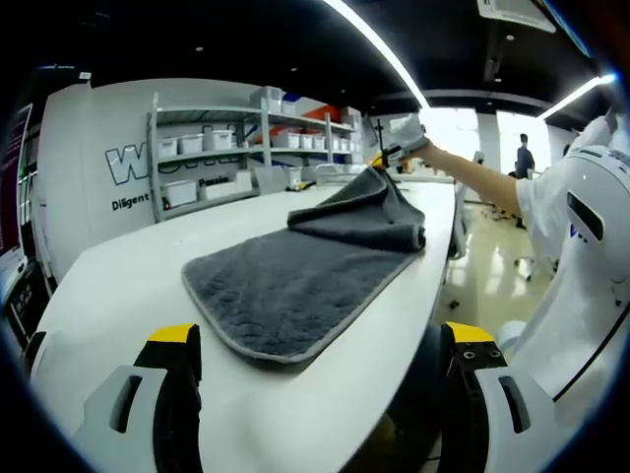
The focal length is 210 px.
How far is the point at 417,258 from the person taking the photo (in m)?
0.313

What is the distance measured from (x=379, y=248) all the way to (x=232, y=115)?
2.907 metres

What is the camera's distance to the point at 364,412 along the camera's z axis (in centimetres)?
9.9

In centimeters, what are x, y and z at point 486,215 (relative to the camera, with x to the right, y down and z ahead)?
(354.9, -42.6, 335.7)

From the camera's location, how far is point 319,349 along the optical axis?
0.157 meters

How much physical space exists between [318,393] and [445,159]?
476 mm

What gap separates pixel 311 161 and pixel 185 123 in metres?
2.714

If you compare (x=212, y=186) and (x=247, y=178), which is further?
(x=247, y=178)

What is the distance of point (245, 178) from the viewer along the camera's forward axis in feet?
8.576

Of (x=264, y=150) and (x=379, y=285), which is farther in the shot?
(x=264, y=150)

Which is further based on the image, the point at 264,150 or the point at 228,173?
the point at 228,173

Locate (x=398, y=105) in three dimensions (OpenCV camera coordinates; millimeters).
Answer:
(2216, -3624, 4736)

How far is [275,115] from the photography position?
2695 millimetres

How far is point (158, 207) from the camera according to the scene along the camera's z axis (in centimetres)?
164.4

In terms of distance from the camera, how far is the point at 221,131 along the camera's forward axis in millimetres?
2048

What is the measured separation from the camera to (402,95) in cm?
434.2

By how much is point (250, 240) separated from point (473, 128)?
20.135ft

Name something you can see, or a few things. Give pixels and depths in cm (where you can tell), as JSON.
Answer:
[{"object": "white table", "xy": [128, 286]}, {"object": "dark grey towel", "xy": [295, 281], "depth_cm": 26.7}]
